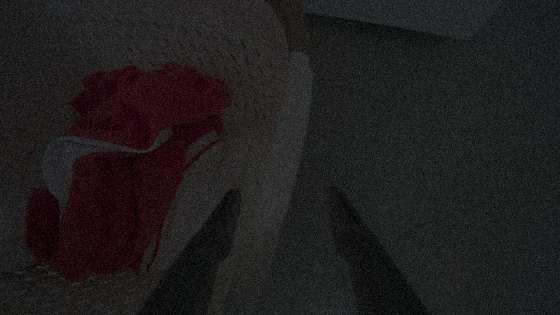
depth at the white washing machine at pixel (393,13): 19.0 centimeters.
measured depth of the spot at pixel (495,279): 20.7 centimeters.
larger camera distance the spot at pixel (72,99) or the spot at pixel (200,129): The spot at pixel (72,99).
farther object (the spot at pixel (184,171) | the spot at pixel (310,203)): The spot at pixel (310,203).
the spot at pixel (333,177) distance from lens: 24.1 centimeters.
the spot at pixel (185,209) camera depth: 18.2 centimeters.
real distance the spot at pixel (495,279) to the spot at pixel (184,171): 32.2 centimeters.
